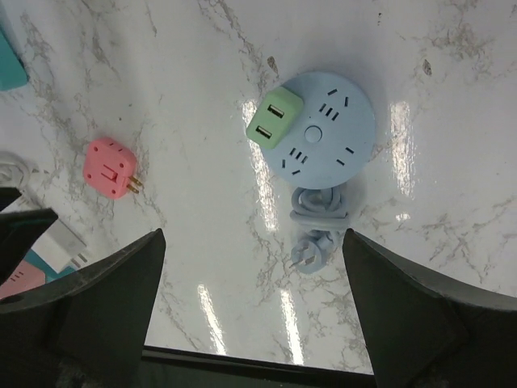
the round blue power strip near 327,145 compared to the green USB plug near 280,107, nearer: the green USB plug
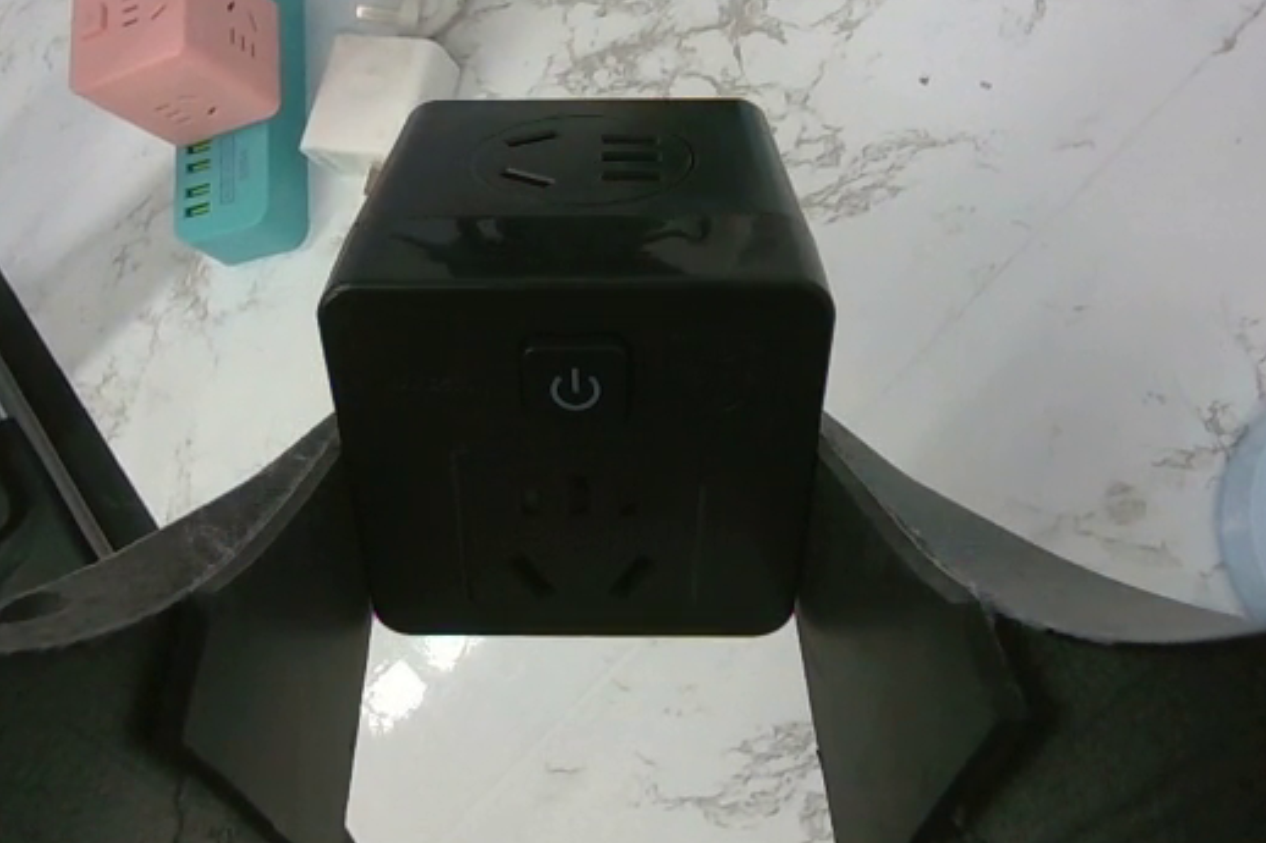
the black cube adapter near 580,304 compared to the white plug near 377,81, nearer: the black cube adapter
